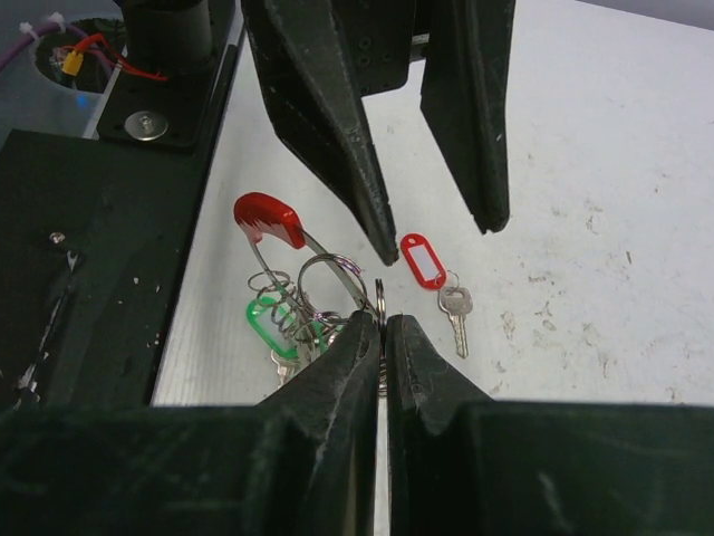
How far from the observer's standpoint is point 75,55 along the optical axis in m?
0.381

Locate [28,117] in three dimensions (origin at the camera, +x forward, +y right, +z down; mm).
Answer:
(372, -242, -111)

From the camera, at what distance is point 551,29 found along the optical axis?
0.549m

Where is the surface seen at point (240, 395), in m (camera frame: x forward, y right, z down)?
(0.294, -0.069, 0.076)

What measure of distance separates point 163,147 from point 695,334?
17.26 inches

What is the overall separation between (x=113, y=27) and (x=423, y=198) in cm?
30.5

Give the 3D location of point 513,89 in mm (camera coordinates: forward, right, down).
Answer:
(481, 160, -181)

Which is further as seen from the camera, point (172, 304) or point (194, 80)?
point (194, 80)

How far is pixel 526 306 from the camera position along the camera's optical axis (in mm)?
354

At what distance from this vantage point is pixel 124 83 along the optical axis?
0.393 metres

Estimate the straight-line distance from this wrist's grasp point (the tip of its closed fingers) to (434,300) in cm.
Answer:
20.2

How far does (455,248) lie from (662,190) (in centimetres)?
23.5

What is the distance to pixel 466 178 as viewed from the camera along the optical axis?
6.69 inches

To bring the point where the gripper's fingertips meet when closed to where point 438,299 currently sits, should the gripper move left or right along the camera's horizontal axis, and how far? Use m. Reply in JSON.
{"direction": "right", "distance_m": 0.051}

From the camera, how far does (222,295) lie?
324 mm

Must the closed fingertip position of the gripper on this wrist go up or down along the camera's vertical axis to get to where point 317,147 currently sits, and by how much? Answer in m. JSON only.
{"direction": "up", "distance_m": 0.061}

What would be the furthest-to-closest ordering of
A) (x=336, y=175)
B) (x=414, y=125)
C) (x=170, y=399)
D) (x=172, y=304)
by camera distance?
(x=414, y=125), (x=172, y=304), (x=170, y=399), (x=336, y=175)

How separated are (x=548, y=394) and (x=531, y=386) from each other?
1.3 centimetres

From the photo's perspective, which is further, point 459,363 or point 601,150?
point 601,150

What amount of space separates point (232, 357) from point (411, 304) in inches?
4.87

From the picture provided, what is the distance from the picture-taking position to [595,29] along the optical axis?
564 millimetres

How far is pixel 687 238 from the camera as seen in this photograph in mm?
415

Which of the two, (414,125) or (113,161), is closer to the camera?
(113,161)

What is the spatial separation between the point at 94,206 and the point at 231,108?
0.135 m

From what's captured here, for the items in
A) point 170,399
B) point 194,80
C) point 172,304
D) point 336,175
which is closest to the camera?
point 336,175

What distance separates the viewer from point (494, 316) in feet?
1.134

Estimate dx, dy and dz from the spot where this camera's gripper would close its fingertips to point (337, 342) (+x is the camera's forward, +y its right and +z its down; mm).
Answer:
(-34, -13, 0)
